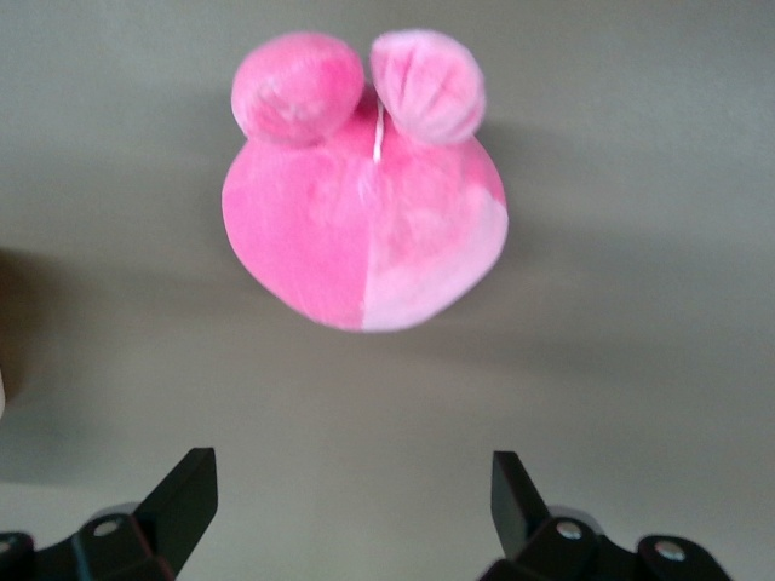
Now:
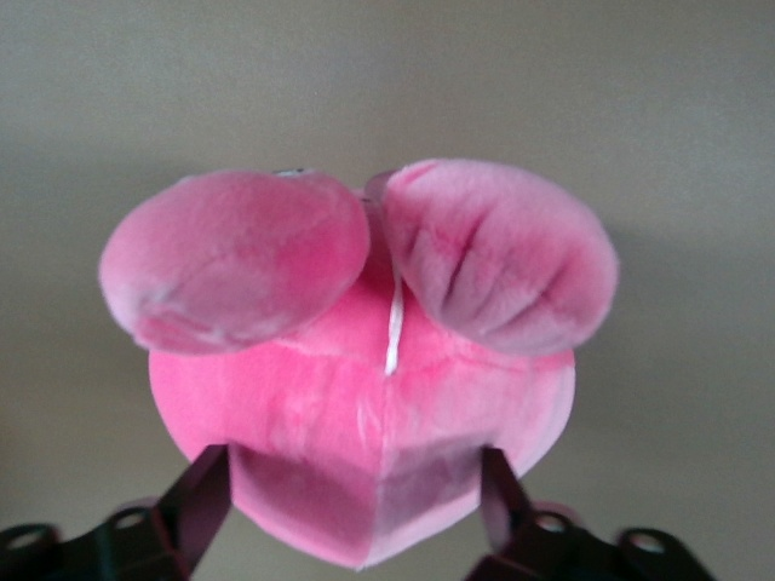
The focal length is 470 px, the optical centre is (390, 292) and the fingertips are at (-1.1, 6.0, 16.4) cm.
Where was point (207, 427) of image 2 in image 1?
[268, 224]
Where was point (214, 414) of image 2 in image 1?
[273, 209]
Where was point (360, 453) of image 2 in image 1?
[361, 209]
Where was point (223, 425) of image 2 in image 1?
[279, 218]
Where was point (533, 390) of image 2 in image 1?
[464, 193]
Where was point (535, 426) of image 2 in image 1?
[469, 222]
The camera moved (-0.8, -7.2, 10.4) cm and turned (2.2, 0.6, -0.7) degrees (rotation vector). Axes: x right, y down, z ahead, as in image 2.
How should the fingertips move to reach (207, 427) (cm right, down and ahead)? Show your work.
Match in image 1: (268, 224)
Lens distortion: small
Without the rotation = (268, 224) rotated by (-2.2, -0.6, 0.7) degrees = (264, 241)
Parallax in y = 241 − 427 = -186 px
Pixels from centre = 241 − 292 = -51 px
Depth = (focal length × move down − pixels from centre × move ahead) ÷ parallax = (470 × (-7.2) − (-51) × 10.4) ÷ (-186) = (-3384 − (-530.4)) ÷ (-186) = -2853.6 ÷ (-186) = 15.3 cm
Right of the camera = (x − centre x) × depth ÷ focal length = (207 − 390) × 15.3 ÷ 470 = -6.0 cm
Down from the camera = (y − centre y) × depth ÷ focal length = (427 − 292) × 15.3 ÷ 470 = 4.4 cm
Offset = (right, down, depth) − fingertips = (-6.0, 4.4, 15.3) − (-1.1, 6.0, 16.4) = (-4.9, -1.6, -1.1) cm
Between the fingers? maybe
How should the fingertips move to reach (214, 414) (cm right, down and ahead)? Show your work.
Match in image 1: (273, 209)
Lens distortion: small
Without the rotation = (273, 209) rotated by (-2.2, -0.6, 0.7) degrees = (269, 226)
Parallax in y = 226 − 414 = -188 px
Pixels from centre = 226 − 292 = -66 px
Depth = (focal length × move down − pixels from centre × move ahead) ÷ parallax = (470 × (-7.2) − (-66) × 10.4) ÷ (-188) = (-3384 − (-686.4)) ÷ (-188) = -2697.6 ÷ (-188) = 14.3 cm
Right of the camera = (x − centre x) × depth ÷ focal length = (214 − 390) × 14.3 ÷ 470 = -5.4 cm
Down from the camera = (y − centre y) × depth ÷ focal length = (414 − 292) × 14.3 ÷ 470 = 3.7 cm
Offset = (right, down, depth) − fingertips = (-5.4, 3.7, 14.3) − (-1.1, 6.0, 16.4) = (-4.3, -2.3, -2.1) cm
Between the fingers? no
